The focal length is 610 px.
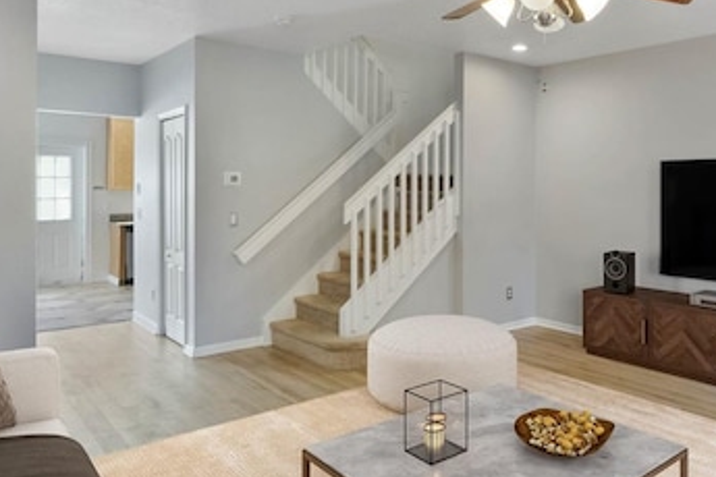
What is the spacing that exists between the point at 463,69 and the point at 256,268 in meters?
2.48

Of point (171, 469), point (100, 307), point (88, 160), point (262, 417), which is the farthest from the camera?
point (88, 160)

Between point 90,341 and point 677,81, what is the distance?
17.9ft

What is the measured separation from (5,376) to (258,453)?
120 centimetres

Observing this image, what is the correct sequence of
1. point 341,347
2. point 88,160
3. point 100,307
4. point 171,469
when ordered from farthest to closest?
point 88,160
point 100,307
point 341,347
point 171,469

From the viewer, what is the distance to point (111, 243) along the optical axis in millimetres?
9195

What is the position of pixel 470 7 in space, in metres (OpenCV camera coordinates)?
(0.52, -1.07, 2.69)

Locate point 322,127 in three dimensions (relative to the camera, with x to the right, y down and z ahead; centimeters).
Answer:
(-30, -105, 574)

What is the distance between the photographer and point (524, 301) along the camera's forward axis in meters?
5.87

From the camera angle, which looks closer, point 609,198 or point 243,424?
point 243,424

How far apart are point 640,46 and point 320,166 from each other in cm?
302

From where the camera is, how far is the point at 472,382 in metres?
3.49

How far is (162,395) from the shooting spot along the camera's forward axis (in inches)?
168

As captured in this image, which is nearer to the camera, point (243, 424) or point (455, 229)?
point (243, 424)

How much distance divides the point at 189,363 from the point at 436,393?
2924mm

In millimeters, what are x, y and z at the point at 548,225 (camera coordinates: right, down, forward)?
(1848, -131, 5717)

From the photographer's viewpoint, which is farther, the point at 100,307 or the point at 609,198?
the point at 100,307

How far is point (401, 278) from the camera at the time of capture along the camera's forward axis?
202 inches

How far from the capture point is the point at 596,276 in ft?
17.3

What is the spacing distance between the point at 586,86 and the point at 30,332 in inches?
179

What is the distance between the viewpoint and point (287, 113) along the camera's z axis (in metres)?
5.51

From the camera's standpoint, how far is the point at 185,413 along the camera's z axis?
3915 millimetres

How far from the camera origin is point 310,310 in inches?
212
